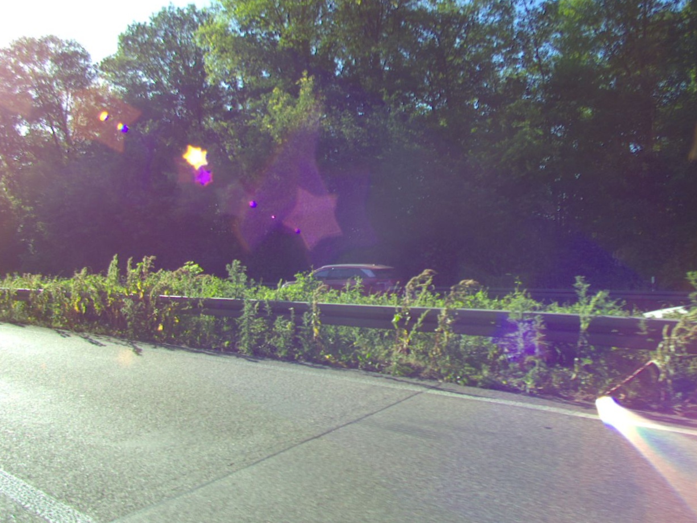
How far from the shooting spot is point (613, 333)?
18.9ft

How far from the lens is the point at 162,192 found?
38149mm

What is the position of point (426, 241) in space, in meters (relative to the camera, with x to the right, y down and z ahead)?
(3.92, -0.99, 28.75)

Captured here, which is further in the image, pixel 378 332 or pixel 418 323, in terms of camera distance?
pixel 378 332

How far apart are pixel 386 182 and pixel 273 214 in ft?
21.0

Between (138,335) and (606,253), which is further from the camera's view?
(606,253)

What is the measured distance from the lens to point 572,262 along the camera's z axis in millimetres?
25275

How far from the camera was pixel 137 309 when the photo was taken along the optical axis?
10.3m

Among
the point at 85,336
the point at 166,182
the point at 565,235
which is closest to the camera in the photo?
the point at 85,336

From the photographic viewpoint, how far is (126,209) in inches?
1567

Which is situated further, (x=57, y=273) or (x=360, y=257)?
(x=57, y=273)

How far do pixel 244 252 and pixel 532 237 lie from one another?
686 inches

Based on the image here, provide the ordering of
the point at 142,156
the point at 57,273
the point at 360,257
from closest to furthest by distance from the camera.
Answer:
1. the point at 360,257
2. the point at 142,156
3. the point at 57,273

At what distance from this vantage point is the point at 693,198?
23857 millimetres

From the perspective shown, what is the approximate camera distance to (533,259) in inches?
1028

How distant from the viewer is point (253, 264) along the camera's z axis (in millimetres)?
34475

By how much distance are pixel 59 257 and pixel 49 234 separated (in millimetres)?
2694

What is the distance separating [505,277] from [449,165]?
6069 mm

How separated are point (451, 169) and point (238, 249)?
47.1 ft

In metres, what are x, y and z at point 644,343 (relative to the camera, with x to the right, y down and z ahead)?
(3.02, 0.82, 5.85)

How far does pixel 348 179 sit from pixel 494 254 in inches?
305

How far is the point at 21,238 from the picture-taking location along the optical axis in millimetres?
57596

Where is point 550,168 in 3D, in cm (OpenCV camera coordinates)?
(904, -405, 2545)
